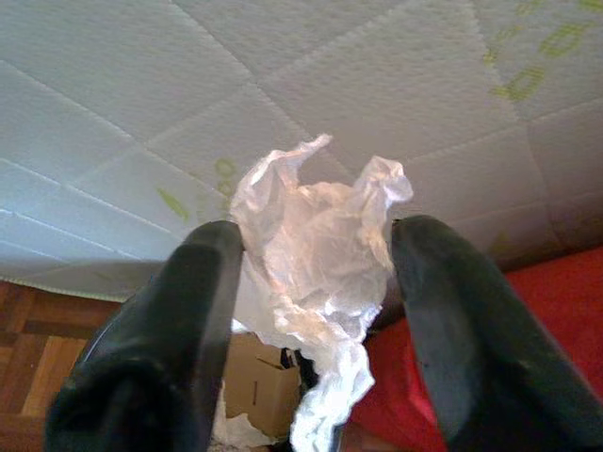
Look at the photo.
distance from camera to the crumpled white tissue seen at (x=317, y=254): 11.4 cm
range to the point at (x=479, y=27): 16.0 cm
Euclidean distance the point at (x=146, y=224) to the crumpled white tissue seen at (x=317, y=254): 30.6 cm
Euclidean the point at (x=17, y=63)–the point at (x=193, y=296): 20.4 cm
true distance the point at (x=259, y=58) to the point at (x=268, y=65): 0.5 cm
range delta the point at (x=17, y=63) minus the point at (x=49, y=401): -50.0 cm
